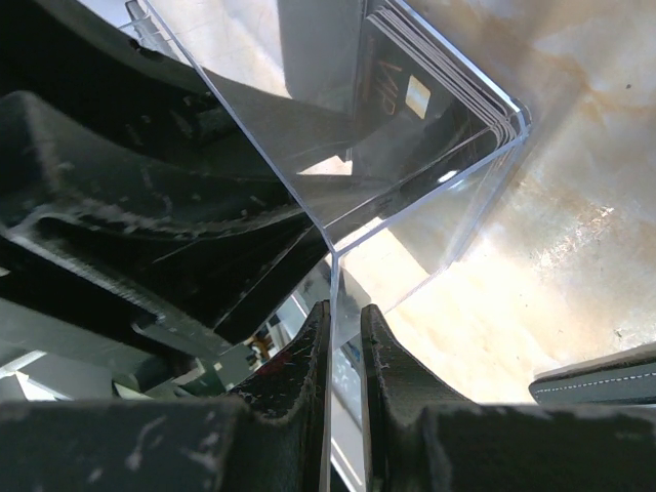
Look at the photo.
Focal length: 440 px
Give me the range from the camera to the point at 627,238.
~10.1 centimetres
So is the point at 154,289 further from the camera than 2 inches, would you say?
yes
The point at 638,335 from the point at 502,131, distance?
~6.7 centimetres
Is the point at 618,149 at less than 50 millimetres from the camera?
no
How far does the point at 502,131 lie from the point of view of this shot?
~11.2 centimetres
